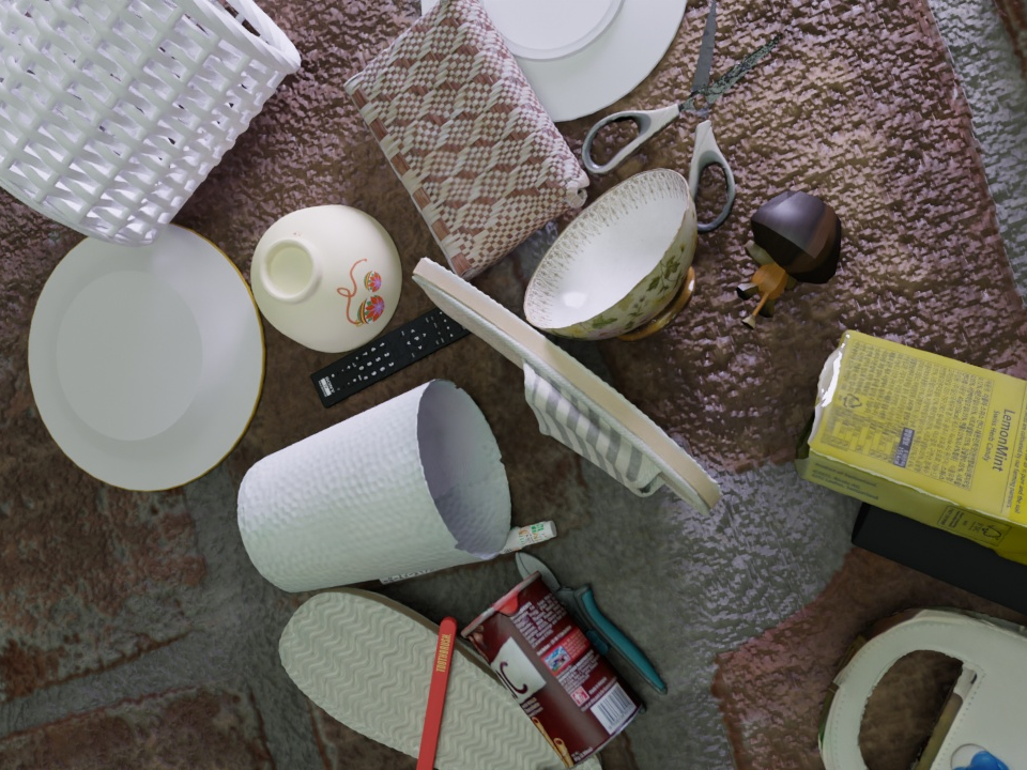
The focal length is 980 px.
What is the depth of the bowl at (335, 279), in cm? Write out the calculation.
Edge pixels: (250, 277), (402, 277)
Actual span across the line of sight ~ 11.7 cm
Span in the image = 402 - 250 = 152 px
Depth = focal length * actual span / span in the image = 980 * 11.7 / 152 = 75.4 cm
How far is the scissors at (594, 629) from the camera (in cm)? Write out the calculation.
Edge pixels: (518, 552), (665, 695)
Actual span across the line of sight ~ 15.3 cm
Span in the image = sqrt((665 - 518)**2 + (695 - 552)**2) = 205 px
Depth = focal length * actual span / span in the image = 980 * 15.3 / 205 = 73.1 cm
